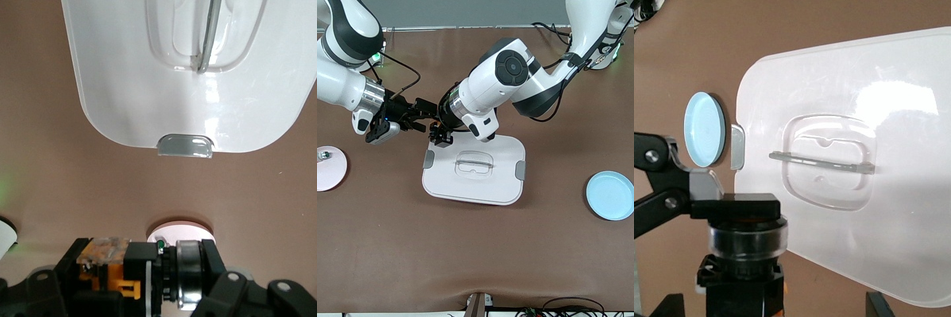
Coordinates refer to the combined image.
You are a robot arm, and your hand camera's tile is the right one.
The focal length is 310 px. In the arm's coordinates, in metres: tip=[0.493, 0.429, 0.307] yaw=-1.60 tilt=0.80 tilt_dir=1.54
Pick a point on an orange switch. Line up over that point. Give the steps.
Orange switch: at (743, 268)
Where the gripper would land: (775, 298)
Error right in the picture: about 0.006 m (measured in the arm's xy plane; from this camera angle, the point appears left of the landing spot)
Error up in the picture: about 0.024 m
Picture right, in the arm's axes = (cos(yaw), sin(yaw)) = (cos(-1.60), sin(-1.60)) = (-0.029, -1.000)
Picture up, in the arm's axes = (-sin(yaw), cos(yaw)) = (1.000, -0.029)
Move = error right * picture right + error up * picture up = 0.006 * (-0.029, -1.000) + 0.024 * (1.000, -0.029) = (0.024, -0.007) m
Goal = tip + move = (0.493, 0.429) + (0.024, -0.007) = (0.517, 0.422) m
Distance to move = sqrt(0.024^2 + (-0.007)^2) = 0.025 m
Lined up already (within 0.02 m)? 0.025 >= 0.02, so no
